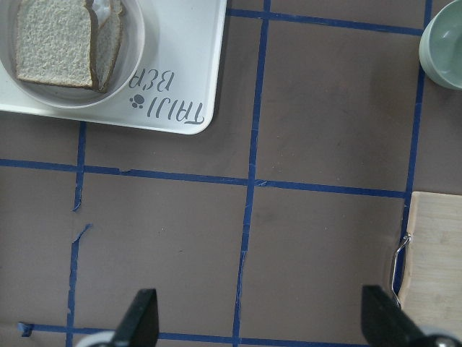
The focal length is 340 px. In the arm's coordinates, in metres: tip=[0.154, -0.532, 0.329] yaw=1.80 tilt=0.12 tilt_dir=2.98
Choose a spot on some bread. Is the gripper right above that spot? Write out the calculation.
Bread: at (56, 29)
Spot straight below the gripper: (231, 213)
Error right in the picture: about -0.221 m
Error up in the picture: about 0.249 m
Picture right, in the arm's axes = (cos(yaw), sin(yaw)) = (cos(1.80), sin(1.80)) = (-0.227, 0.974)
Picture up, in the arm's axes = (-sin(yaw), cos(yaw)) = (-0.974, -0.227)
Move = error right * picture right + error up * picture up = -0.221 * (-0.227, 0.974) + 0.249 * (-0.974, -0.227) = (-0.192, -0.272) m
Goal = tip + move = (0.154, -0.532) + (-0.192, -0.272) = (-0.038, -0.804) m
Distance to move = sqrt((-0.192)^2 + (-0.272)^2) = 0.333 m
Lined up (within 0.02 m)? 0.333 >= 0.02, so no
